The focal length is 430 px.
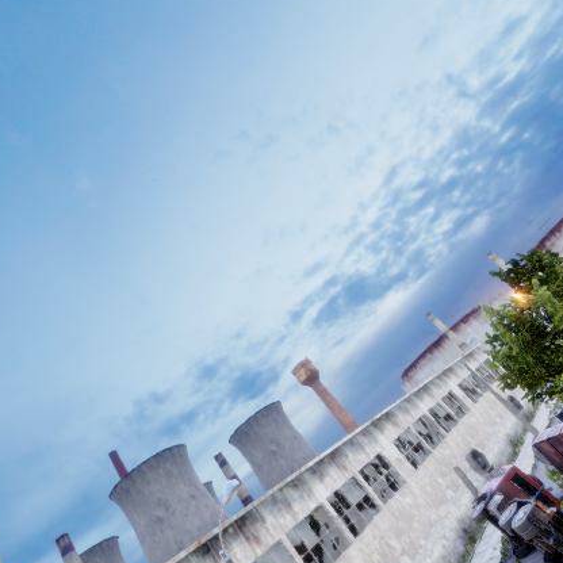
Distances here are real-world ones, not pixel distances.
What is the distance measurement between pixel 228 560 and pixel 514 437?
135ft

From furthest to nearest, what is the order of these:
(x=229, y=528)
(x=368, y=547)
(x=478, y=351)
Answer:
(x=478, y=351) → (x=368, y=547) → (x=229, y=528)

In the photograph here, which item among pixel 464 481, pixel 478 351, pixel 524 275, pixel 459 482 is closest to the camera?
pixel 524 275

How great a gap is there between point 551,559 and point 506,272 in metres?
16.1

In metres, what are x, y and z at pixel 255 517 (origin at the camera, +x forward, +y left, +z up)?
(21.43, 1.40, -12.02)

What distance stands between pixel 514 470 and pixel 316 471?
10849 mm

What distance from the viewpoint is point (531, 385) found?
931cm

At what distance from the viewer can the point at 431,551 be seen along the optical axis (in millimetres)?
26486

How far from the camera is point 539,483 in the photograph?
77.7 ft

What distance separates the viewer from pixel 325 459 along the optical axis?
90.2ft

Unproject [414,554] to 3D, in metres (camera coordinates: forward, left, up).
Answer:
(25.59, -7.81, -16.28)

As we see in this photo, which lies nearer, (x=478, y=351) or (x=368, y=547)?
(x=368, y=547)

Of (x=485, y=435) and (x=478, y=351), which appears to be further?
(x=478, y=351)

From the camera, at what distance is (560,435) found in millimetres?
22970

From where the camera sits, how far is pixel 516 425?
158ft

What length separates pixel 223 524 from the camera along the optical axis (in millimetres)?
19733

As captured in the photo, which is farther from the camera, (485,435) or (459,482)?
(485,435)

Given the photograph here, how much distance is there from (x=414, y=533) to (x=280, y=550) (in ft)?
97.1

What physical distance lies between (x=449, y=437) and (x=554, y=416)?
9.97 metres

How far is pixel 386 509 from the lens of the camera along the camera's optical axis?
27.1 metres

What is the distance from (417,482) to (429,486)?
117 cm

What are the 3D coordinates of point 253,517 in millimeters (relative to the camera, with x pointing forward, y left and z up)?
(21395, 1465, -12005)

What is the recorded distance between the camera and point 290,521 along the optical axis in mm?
22425
